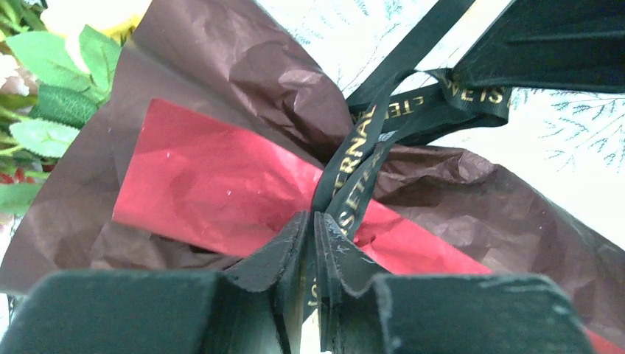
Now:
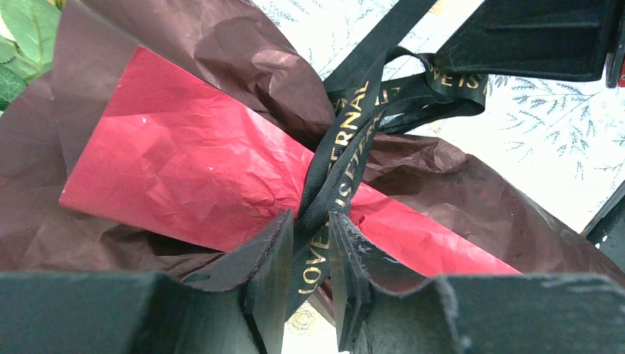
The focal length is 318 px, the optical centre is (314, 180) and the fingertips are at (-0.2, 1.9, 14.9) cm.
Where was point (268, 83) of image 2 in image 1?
[293, 100]
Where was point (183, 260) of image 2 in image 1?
[216, 259]
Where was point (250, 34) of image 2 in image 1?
[277, 56]
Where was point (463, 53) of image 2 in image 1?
[484, 67]
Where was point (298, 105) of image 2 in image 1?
[319, 120]
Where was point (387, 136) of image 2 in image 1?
[406, 148]
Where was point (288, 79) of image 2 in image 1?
[312, 95]
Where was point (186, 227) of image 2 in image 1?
[214, 238]
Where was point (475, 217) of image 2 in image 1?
[497, 230]
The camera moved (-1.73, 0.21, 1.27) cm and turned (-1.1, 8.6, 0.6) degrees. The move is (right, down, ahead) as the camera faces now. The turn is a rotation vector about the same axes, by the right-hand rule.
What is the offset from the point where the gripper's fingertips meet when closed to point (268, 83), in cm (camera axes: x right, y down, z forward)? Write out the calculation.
Match in image 1: (293, 100)
Lens distortion: small
With the camera's turn undone = (293, 100) rotated by (1.1, -8.6, -0.6) degrees = (243, 92)
Shift in x = 243 − 268 = -25 px
Pixels from centre = 243 − 314 = -71 px
Depth = (focal length × move right − pixels from centre × move ahead) ÷ shift = (318 × (-1.73) − (-71) × 1.27) ÷ (-25) = (-550.14 − (-90.17)) ÷ (-25) = -459.97 ÷ (-25) = 18.4 cm
Right of the camera = (x − centre x) × depth ÷ focal length = (268 − 314) × 18.4 ÷ 318 = -2.7 cm
Down from the camera = (y − centre y) × depth ÷ focal length = (83 − 180) × 18.4 ÷ 318 = -5.6 cm
Offset = (right, down, depth) − fingertips = (-2.7, -5.6, 18.4) − (-0.2, 1.9, 14.9) = (-2.5, -7.5, 3.5) cm
Between the fingers? no
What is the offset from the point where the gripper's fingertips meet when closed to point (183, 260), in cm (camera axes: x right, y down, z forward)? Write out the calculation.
Match in image 1: (216, 259)
Lens distortion: small
With the camera's turn undone = (216, 259) rotated by (1.1, -8.6, -0.6) degrees = (162, 258)
Shift in x = 162 − 183 = -21 px
Pixels from centre = 162 − 314 = -152 px
Depth = (focal length × move right − pixels from centre × move ahead) ÷ shift = (318 × (-1.73) − (-152) × 1.27) ÷ (-21) = (-550.14 − (-193.04)) ÷ (-21) = -357.1 ÷ (-21) = 17.0 cm
Right of the camera = (x − centre x) × depth ÷ focal length = (183 − 314) × 17.0 ÷ 318 = -7.0 cm
Down from the camera = (y − centre y) × depth ÷ focal length = (260 − 180) × 17.0 ÷ 318 = 4.3 cm
Offset = (right, down, depth) − fingertips = (-7.0, 4.3, 17.0) − (-0.2, 1.9, 14.9) = (-6.8, 2.4, 2.1) cm
Between the fingers? no
